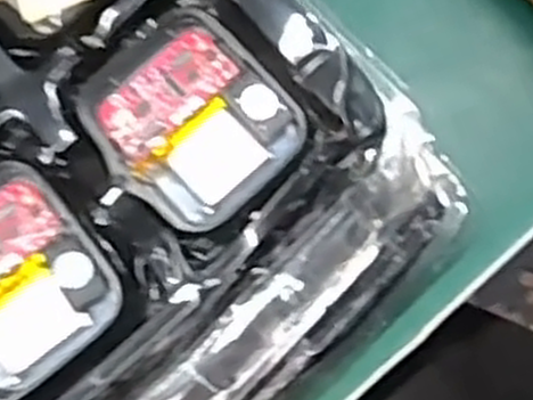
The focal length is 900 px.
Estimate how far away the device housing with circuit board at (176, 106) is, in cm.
19.7
